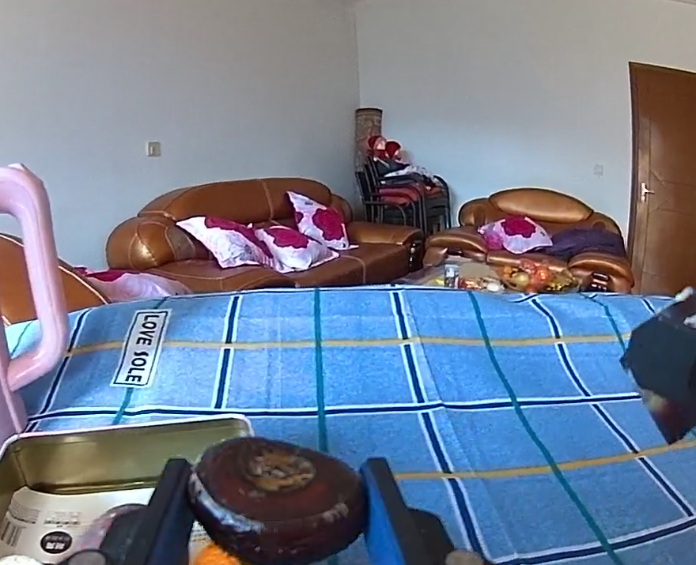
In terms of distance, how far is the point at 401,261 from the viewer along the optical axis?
10.800ft

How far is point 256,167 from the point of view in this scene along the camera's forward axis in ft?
11.141

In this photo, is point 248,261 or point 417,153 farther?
point 417,153

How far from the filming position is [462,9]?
396.2 centimetres

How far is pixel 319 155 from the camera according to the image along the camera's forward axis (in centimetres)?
405.8

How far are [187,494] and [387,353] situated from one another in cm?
32.0

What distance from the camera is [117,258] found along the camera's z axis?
7.515ft

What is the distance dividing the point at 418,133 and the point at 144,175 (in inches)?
105.77

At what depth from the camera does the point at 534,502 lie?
254mm

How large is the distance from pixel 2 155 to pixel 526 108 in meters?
3.918

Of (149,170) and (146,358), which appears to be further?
(149,170)

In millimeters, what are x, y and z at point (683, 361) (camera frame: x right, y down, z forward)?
(84, 16, 98)

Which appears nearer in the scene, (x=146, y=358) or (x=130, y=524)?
(x=130, y=524)

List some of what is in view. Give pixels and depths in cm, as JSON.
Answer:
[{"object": "dark flat fruit", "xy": [278, 502], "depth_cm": 9.4}, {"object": "open tin", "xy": [132, 442], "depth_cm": 24.9}]

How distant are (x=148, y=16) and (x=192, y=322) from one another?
9.128 ft

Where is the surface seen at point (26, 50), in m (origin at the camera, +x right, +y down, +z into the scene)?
(-1.500, -1.223, 1.802)

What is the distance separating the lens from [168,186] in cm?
271.9

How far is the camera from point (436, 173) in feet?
14.341
